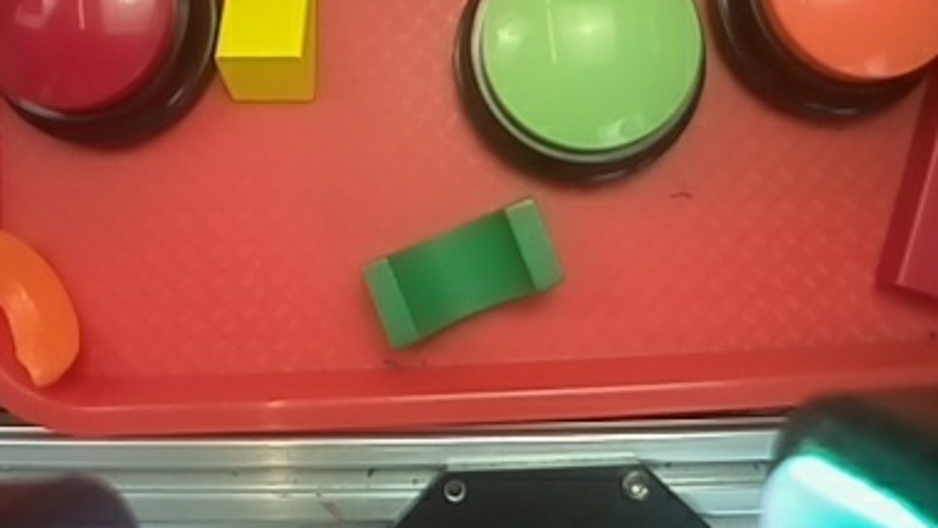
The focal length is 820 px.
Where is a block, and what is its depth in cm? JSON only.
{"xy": [457, 272], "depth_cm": 27.9}
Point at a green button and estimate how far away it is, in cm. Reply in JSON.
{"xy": [588, 45], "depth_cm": 26.3}
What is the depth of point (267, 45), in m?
0.273
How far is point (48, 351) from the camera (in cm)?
27.1
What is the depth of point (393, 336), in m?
0.261
